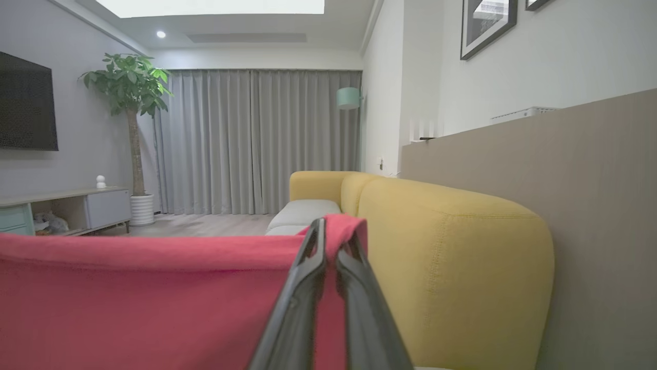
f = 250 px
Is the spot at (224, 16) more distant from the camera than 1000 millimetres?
yes
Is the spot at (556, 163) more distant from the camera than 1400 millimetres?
no
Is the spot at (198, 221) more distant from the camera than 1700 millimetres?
yes
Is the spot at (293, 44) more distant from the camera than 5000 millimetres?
no
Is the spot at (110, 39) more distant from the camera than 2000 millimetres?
yes
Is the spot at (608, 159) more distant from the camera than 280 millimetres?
yes
